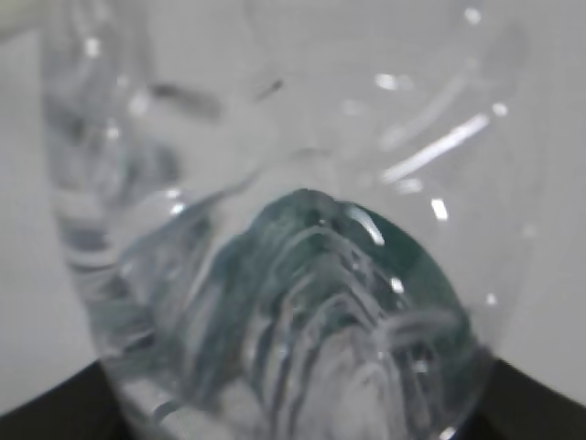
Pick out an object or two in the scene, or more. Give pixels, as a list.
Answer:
- clear ribbed bottle (294, 275)

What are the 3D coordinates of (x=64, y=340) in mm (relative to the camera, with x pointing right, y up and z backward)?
(-131, -78, -258)

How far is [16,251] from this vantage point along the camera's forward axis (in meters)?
0.243

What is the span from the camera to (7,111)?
0.846 feet

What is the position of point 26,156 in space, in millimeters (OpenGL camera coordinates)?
(-156, 27, -263)

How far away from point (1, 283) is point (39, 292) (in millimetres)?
23

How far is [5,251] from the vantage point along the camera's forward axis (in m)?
0.237

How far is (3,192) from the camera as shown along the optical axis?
9.60 inches

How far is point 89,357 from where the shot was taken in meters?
0.272

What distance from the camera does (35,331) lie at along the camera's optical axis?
0.798ft

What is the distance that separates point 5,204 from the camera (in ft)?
0.798

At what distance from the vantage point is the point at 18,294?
9.41 inches
